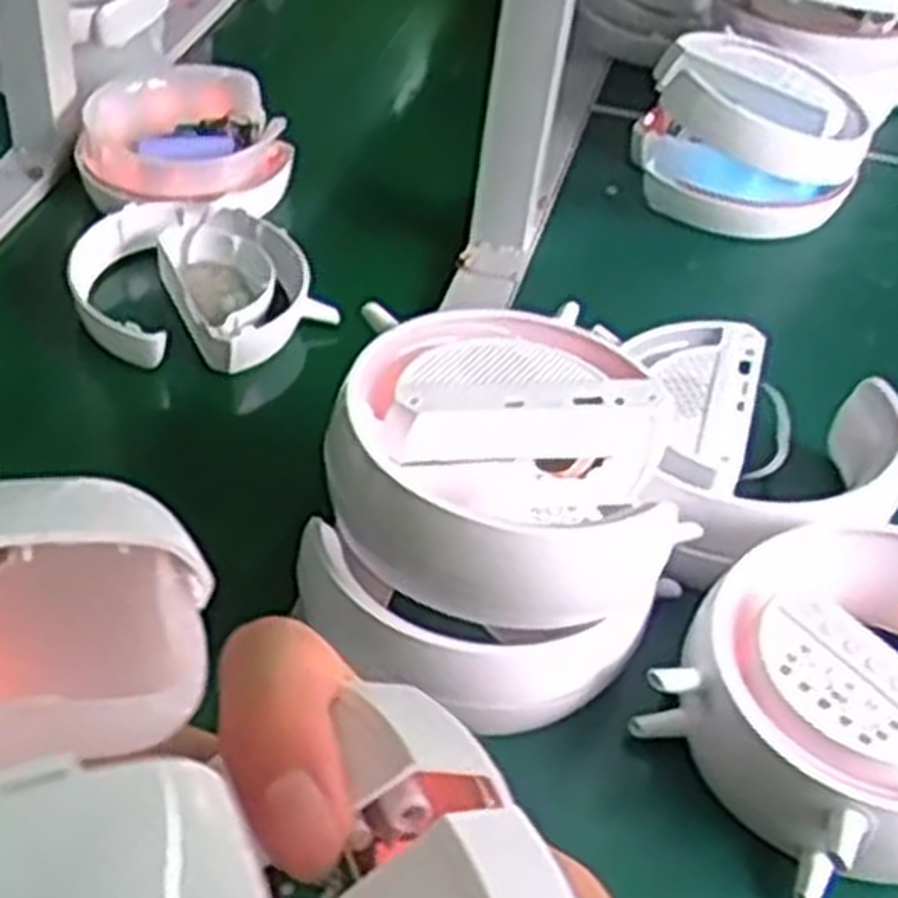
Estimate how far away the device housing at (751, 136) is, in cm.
85.1
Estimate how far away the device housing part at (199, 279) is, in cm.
78.6
